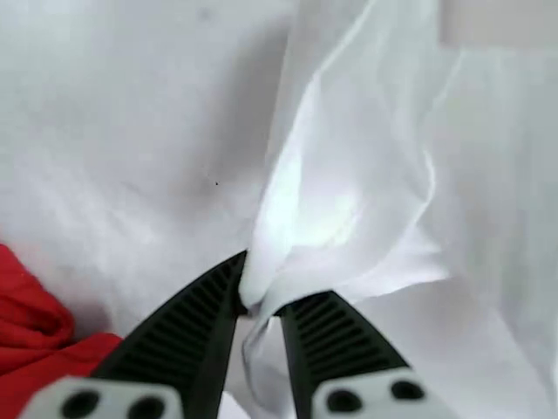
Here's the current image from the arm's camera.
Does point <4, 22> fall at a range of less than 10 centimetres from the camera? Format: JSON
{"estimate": false}

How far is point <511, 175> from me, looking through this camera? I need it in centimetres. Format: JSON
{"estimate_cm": 16.7}

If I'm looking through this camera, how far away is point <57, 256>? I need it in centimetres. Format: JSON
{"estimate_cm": 21.3}

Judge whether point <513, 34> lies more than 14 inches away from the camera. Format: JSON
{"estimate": false}

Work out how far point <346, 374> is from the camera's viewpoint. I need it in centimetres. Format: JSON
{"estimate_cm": 8.2}

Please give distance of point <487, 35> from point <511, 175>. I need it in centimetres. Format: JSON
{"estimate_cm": 5.8}

